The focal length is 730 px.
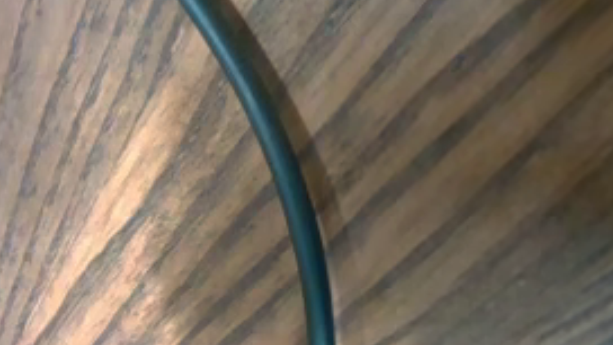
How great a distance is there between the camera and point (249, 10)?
0.327 feet

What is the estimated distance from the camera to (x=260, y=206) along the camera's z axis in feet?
0.373

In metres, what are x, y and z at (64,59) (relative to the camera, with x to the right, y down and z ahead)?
(-0.037, -0.017, 0.118)

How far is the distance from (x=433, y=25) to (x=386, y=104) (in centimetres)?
1.3

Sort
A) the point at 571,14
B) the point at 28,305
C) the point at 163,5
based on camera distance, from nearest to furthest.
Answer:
the point at 571,14 → the point at 163,5 → the point at 28,305

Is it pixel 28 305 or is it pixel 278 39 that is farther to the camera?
pixel 28 305

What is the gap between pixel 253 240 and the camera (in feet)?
0.385

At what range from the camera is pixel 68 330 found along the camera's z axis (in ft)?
0.486

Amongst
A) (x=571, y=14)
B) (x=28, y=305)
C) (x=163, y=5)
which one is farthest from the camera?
(x=28, y=305)

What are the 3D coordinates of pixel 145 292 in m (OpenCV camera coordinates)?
(-0.028, 0.021, 0.134)

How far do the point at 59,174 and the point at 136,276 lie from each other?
0.022m

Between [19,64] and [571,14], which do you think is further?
[19,64]

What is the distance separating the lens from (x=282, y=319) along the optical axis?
0.122 metres

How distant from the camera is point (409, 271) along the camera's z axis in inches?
4.22

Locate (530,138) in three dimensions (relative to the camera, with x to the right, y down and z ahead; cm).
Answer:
(2.8, -0.4, 9.0)

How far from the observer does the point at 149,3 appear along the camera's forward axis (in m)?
0.106

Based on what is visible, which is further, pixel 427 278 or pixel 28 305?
pixel 28 305

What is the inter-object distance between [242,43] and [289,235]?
0.099 feet

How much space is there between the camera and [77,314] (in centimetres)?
14.5

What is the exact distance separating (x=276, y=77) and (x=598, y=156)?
0.145 ft

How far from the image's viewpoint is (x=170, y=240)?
125 mm

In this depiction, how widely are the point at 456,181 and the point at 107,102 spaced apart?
56 mm
